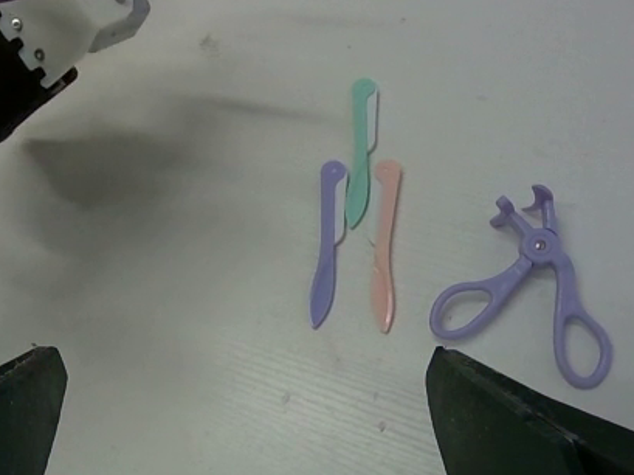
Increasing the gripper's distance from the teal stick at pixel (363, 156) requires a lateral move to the left.
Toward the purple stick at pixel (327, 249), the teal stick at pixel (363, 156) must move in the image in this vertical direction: down.
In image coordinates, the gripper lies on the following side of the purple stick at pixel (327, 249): left.
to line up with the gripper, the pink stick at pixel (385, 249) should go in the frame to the left.
